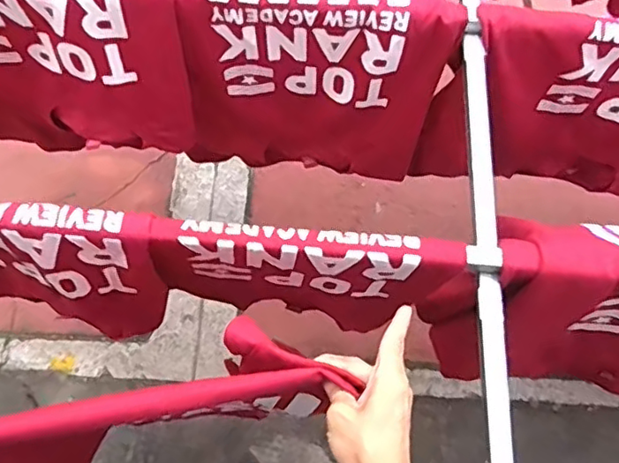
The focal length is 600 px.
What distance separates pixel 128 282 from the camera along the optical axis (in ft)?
2.164

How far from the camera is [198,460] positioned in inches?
45.13

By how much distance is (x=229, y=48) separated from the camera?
29.90 inches

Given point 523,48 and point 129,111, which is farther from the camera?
point 129,111

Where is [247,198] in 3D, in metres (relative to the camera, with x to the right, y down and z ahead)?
(-0.143, -0.075, 1.365)

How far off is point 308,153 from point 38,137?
470mm

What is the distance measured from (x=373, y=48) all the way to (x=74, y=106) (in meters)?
0.444

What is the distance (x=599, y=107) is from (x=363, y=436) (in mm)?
615

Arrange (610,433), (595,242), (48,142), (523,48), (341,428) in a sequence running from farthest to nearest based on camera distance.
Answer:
(610,433) > (48,142) > (523,48) > (595,242) > (341,428)

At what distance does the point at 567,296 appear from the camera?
64.7 cm

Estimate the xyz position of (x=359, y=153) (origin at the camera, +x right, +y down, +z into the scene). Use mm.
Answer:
(80, -125, 957)

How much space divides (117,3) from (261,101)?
9.99 inches

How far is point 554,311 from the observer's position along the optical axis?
68.5cm

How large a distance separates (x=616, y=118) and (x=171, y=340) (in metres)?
0.906

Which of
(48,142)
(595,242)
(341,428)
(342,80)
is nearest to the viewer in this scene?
(341,428)

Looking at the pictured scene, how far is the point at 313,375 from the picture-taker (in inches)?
19.62

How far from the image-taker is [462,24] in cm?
69.6

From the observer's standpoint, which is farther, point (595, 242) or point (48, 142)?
point (48, 142)

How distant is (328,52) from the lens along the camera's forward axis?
0.760m

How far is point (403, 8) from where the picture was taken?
0.691 m

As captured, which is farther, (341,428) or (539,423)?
(539,423)

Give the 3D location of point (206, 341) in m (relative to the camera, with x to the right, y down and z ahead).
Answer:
(-0.215, 0.229, 1.229)

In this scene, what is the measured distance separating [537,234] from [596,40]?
26.3 cm
